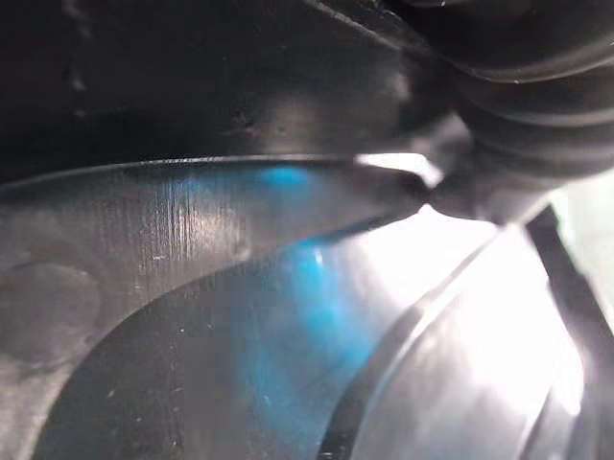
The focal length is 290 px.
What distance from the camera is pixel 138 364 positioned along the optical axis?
0.068 meters

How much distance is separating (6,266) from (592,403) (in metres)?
0.219

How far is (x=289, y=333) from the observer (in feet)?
0.280

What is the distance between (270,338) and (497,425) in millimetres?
99

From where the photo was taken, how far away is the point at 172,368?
7.0 centimetres

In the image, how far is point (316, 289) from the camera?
0.298 feet

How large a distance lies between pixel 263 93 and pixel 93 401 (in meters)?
0.076

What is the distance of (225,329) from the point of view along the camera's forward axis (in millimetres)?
77

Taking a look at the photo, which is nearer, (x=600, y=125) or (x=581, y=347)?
(x=600, y=125)

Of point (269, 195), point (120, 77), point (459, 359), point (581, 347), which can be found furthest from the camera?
point (581, 347)

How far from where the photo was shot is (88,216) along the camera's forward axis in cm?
6.4

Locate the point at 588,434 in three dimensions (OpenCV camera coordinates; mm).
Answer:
(121, 88, 129)

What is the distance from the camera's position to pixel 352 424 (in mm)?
85

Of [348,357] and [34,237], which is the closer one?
[34,237]

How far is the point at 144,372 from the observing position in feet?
0.223

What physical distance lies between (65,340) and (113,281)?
15 millimetres

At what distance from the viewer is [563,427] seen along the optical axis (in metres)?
0.129

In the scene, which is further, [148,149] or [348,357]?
[348,357]

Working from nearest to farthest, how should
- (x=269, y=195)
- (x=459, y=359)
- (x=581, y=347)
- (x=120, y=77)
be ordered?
(x=120, y=77), (x=269, y=195), (x=459, y=359), (x=581, y=347)

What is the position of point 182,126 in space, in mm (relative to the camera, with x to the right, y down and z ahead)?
(-29, -24, 63)

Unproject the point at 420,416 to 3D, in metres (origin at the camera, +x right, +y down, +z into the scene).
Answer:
(0.034, 0.059, 0.097)

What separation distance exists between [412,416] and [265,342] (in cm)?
5.5

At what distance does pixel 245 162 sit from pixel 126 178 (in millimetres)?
28
